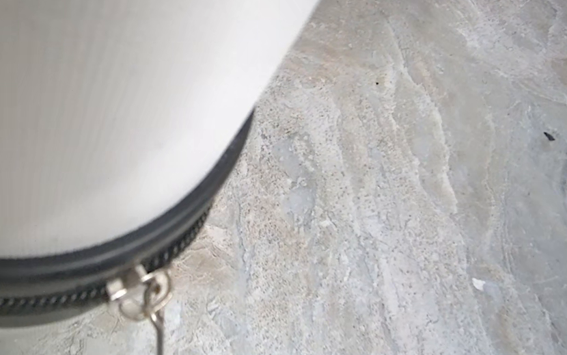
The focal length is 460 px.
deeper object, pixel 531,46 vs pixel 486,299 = pixel 531,46
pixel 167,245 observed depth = 4.0 in
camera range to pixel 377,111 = 11.9 in
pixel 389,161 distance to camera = 11.2 in
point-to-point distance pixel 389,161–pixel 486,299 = 3.0 in
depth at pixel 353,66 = 12.3 in
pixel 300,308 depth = 8.7 in
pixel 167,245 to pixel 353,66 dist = 9.2 in
